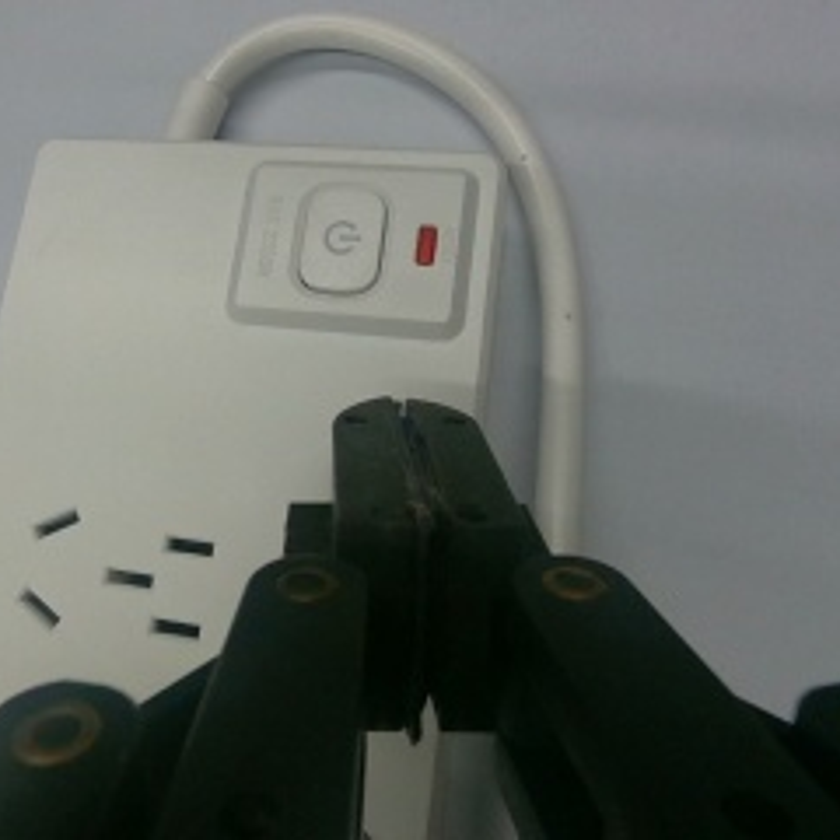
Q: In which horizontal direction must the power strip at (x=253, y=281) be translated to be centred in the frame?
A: right
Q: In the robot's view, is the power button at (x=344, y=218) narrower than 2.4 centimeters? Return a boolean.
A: true
